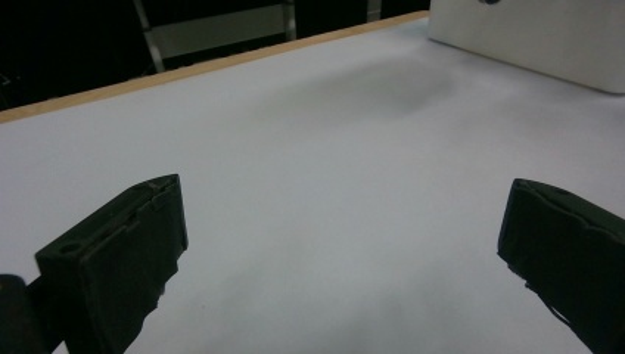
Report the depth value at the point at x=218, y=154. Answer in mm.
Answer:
270 millimetres
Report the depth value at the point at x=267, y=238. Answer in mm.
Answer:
200 millimetres
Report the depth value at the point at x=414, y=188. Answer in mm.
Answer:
230 millimetres
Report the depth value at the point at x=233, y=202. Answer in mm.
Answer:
224 millimetres
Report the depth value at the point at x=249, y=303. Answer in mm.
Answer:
166 millimetres
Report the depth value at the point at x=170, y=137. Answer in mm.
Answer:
293 millimetres
